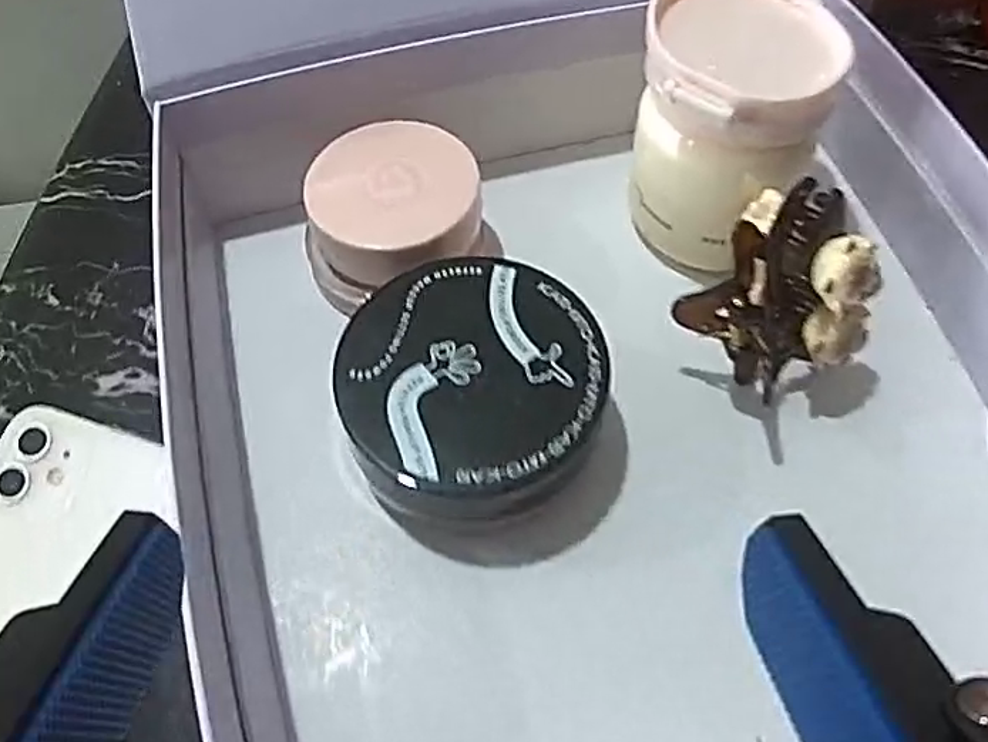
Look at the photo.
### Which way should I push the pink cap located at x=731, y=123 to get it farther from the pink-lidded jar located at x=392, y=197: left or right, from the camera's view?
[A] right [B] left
A

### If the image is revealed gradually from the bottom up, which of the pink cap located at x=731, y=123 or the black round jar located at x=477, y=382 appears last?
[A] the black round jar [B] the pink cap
B

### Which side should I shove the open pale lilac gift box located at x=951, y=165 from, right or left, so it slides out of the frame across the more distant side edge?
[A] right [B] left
A

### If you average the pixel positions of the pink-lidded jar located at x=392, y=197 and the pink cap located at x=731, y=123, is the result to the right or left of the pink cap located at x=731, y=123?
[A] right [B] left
B

